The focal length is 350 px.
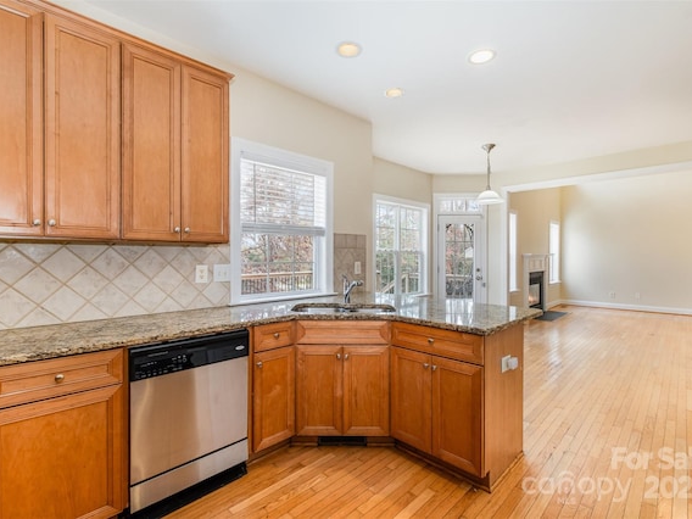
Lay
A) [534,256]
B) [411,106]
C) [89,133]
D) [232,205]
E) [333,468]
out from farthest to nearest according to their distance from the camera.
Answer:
[534,256] → [411,106] → [232,205] → [333,468] → [89,133]

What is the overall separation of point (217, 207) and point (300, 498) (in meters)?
1.82

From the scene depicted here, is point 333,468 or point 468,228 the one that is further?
point 468,228

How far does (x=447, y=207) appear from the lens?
6.04 m

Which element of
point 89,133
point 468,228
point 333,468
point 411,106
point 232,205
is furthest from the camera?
point 468,228

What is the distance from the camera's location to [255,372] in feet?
7.05

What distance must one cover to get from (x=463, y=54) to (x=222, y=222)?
204 centimetres

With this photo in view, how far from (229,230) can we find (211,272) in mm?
337

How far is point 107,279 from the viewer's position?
2.12m

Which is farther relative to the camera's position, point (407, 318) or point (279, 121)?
point (279, 121)

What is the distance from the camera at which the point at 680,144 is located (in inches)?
166

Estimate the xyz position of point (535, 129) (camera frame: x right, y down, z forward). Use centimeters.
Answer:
(210, -144, 390)

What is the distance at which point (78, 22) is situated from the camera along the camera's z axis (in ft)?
5.93

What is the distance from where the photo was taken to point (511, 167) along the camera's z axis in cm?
558

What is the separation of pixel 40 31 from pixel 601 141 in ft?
17.2

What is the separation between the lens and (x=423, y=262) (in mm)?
5777

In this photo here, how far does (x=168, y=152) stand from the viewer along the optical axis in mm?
2140

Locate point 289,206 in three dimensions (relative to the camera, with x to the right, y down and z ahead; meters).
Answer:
(-0.50, -0.46, 3.08)

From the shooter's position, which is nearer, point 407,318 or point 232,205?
point 407,318

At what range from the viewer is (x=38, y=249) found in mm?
1905

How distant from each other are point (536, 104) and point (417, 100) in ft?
3.69

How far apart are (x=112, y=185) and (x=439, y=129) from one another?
3.26 m

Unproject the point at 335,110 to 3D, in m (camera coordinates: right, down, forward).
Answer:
(-0.10, -1.44, 3.39)
